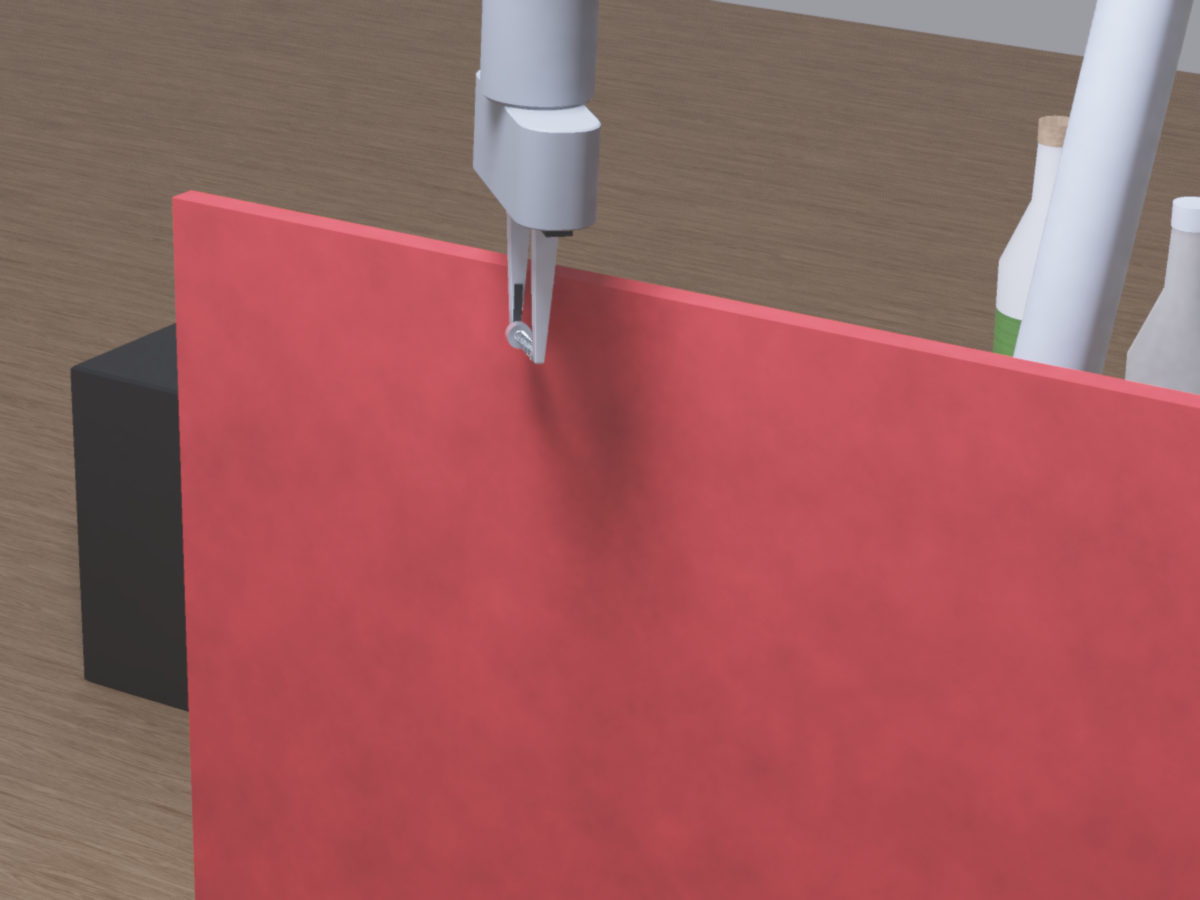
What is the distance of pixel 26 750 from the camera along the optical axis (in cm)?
375.6

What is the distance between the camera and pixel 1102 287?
191.7 cm

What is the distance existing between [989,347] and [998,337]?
110.15 inches

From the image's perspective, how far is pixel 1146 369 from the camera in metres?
2.20

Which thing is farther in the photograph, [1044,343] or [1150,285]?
[1150,285]

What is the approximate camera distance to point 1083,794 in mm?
1805

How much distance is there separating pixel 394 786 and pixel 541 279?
43.3cm

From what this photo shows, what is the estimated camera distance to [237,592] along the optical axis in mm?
2107

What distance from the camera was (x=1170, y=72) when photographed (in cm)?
188.3

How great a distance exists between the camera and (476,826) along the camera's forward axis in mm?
2058

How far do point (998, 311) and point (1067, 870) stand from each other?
0.70 metres

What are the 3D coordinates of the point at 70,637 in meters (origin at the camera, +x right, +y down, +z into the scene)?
(-0.691, 0.245, 4.063)

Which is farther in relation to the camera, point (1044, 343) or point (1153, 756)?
point (1044, 343)

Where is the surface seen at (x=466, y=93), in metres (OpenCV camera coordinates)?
(-0.288, -0.769, 6.723)

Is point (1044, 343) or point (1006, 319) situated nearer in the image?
point (1044, 343)

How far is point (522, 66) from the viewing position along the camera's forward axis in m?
1.78

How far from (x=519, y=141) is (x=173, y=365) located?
2085mm

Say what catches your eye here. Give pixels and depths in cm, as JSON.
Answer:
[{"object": "bolt", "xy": [520, 337], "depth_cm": 187.5}]
